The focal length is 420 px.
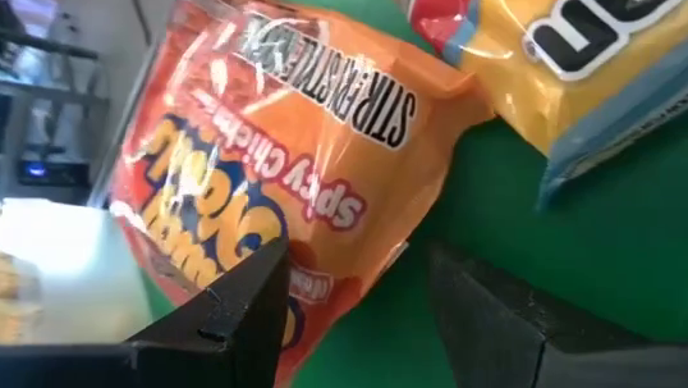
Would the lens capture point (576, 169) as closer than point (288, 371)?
Yes

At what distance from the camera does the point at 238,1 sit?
13.7 cm

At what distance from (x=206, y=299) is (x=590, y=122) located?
7.8 centimetres

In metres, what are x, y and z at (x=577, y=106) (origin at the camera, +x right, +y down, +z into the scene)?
(0.045, -0.017, 0.082)

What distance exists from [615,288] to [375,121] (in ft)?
0.211

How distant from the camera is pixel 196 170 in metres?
0.128

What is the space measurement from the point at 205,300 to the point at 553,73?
0.254ft

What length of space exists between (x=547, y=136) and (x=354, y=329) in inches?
3.65

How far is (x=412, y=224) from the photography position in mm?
111

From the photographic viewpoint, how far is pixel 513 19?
8.6 centimetres

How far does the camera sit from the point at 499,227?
110 mm

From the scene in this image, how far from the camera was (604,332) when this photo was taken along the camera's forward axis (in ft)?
0.211

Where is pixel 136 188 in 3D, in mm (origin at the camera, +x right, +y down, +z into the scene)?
(-73, -2, 144)

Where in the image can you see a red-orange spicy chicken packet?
(266, 153)

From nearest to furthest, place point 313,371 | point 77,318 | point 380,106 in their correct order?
point 380,106 < point 313,371 < point 77,318

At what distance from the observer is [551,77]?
0.083m

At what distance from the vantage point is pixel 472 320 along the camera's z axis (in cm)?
8.4

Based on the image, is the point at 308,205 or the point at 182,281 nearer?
the point at 308,205
